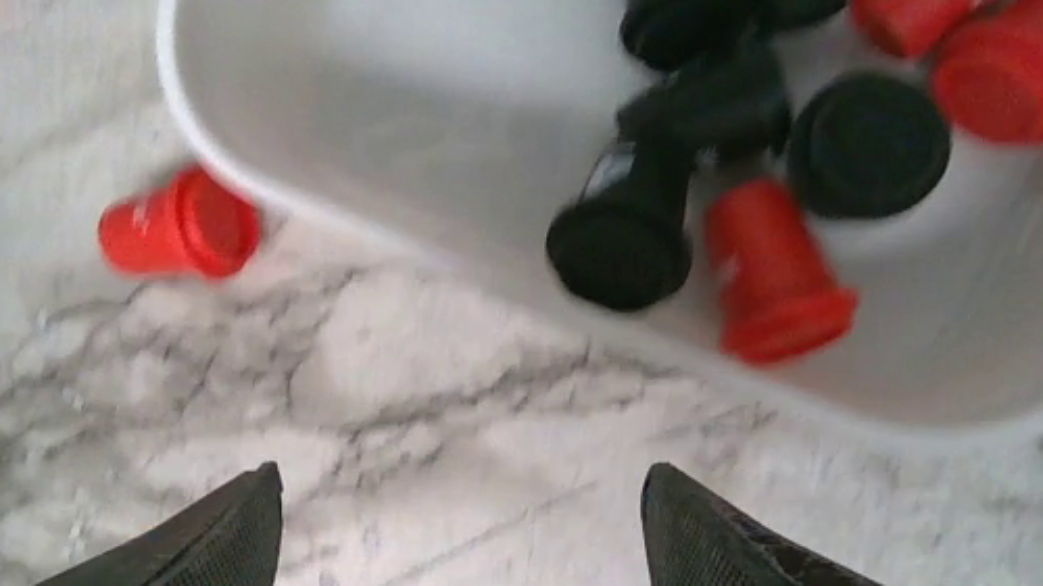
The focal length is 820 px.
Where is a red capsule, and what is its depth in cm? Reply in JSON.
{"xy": [178, 226], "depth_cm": 24.6}
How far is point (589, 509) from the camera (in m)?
0.251
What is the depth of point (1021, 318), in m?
0.207
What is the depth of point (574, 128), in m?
0.249
